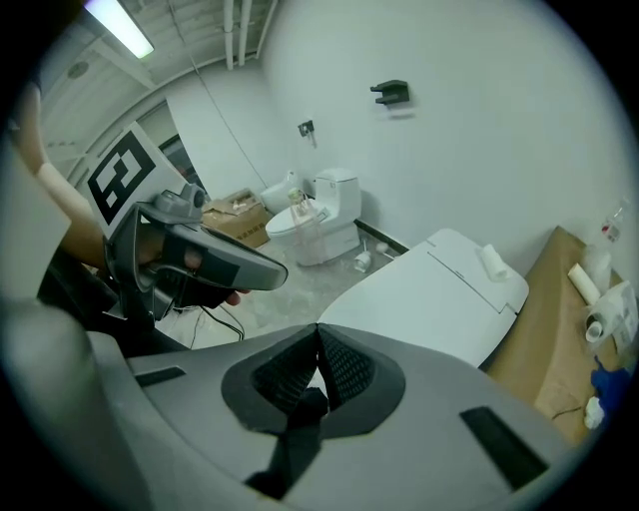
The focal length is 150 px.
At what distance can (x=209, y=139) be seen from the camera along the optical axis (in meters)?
1.681

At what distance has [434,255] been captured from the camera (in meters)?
0.440

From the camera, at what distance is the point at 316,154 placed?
157.0 cm

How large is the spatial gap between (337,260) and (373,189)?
0.638 metres

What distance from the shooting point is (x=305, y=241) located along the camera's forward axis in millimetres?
1047

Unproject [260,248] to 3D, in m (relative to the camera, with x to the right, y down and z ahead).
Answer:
(-0.700, -0.048, 1.698)

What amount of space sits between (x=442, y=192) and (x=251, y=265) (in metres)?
0.888

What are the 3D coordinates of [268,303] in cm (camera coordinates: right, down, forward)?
(-38.6, 38.7, 106.0)

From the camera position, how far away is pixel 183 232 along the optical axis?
0.261 ft

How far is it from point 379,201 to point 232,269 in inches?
46.27

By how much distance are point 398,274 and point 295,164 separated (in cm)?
254.9

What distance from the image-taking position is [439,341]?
0.267 meters

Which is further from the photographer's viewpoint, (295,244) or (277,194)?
(277,194)

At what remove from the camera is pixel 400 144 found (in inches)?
26.38

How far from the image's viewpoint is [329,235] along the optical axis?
1154 millimetres

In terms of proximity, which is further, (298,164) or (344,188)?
(298,164)

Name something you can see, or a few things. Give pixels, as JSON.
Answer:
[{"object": "strip lamp", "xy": [117, 27]}]

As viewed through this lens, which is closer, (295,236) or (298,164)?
(295,236)
